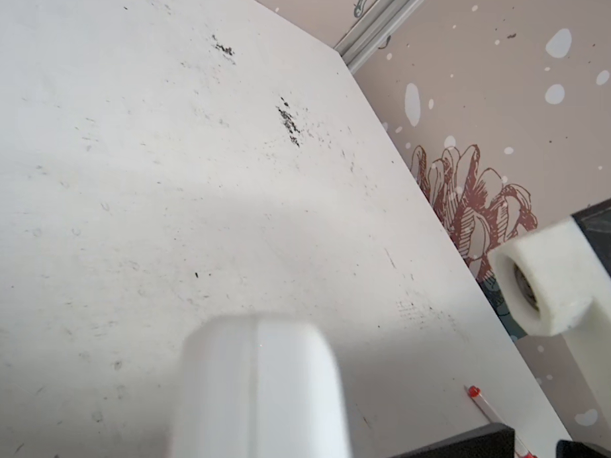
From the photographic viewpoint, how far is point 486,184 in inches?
26.54

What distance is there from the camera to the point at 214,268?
0.843ft

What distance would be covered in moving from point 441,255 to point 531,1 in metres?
0.355

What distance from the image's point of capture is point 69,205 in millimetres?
206

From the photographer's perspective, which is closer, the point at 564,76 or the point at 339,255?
the point at 339,255

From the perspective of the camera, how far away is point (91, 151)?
0.772 feet

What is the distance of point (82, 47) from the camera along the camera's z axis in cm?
27.7

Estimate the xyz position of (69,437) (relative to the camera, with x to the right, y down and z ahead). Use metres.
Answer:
(-0.086, 0.071, 0.153)

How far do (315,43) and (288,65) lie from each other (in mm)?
156

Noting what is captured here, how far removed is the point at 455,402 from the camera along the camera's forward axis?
387 millimetres

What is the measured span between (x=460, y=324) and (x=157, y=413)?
385mm

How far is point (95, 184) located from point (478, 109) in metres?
0.600

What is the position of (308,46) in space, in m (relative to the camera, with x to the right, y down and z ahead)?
(0.000, -0.241, 0.643)

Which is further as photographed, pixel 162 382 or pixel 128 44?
pixel 128 44

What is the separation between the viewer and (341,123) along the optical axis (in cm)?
56.8

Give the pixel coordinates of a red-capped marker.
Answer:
(521, 451)

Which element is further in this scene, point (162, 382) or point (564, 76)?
point (564, 76)

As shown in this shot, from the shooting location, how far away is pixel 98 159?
0.236m
